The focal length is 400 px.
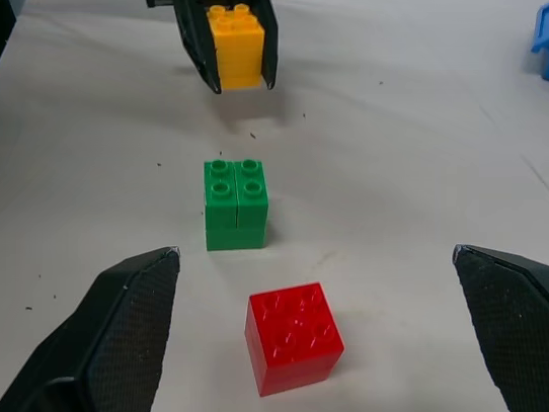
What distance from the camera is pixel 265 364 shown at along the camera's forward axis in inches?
5.44

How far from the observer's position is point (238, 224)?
0.630ft

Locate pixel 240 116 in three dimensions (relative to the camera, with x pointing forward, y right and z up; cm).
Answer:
(27.9, -2.3, 6.2)

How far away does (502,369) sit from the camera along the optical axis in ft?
0.26

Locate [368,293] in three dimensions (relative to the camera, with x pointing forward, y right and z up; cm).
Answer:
(19.4, 4.6, -4.3)

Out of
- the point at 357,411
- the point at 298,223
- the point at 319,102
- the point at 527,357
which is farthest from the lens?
the point at 319,102

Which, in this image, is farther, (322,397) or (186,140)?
(186,140)

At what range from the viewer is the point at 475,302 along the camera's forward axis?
9.2cm

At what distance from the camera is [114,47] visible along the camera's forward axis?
1.038 feet

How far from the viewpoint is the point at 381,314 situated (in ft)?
0.61

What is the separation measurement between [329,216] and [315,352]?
0.327ft

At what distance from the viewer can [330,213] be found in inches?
9.01

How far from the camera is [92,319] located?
0.214ft

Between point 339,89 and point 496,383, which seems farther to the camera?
point 339,89

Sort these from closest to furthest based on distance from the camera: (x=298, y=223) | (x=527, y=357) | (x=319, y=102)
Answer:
(x=527, y=357), (x=298, y=223), (x=319, y=102)

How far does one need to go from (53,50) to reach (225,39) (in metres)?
0.16

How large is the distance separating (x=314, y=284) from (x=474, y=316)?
72 mm

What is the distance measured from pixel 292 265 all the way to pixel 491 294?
12.4cm

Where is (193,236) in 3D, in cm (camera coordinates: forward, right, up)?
(20.8, -4.2, -1.6)

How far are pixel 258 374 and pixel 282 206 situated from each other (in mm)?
99

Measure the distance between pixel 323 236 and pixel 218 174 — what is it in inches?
2.64

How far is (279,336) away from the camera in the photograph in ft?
0.47

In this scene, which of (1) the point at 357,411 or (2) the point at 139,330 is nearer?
(2) the point at 139,330
